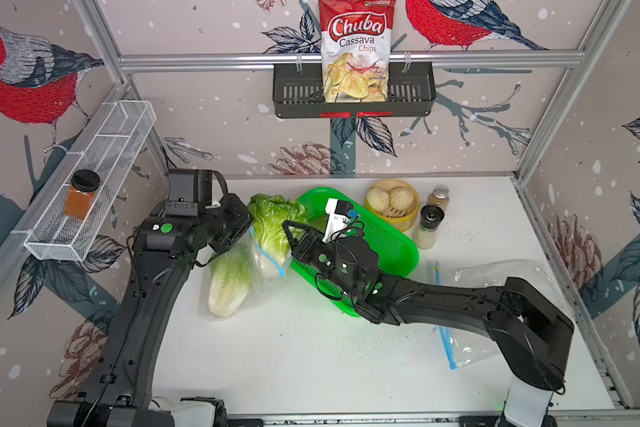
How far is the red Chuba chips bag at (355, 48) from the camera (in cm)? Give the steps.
Opposite edges: (320, 48), (390, 48)
True size: about 16.7 cm
Apparent size = 390 - 320 = 70 px
Focal length: about 370 px
Distance from the camera = focal length * true size / apparent size = 370 * 16.7 / 70 = 88.3 cm
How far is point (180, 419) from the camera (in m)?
0.534
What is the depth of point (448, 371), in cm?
83.9
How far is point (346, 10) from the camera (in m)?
0.869
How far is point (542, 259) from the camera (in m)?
1.033
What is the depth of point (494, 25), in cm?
92.3
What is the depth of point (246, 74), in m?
1.016
